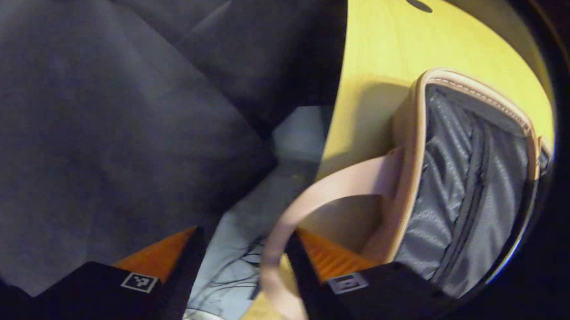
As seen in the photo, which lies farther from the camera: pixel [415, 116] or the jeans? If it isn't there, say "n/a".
n/a
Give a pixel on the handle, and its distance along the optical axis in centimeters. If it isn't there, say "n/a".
[310, 206], 13.4 cm
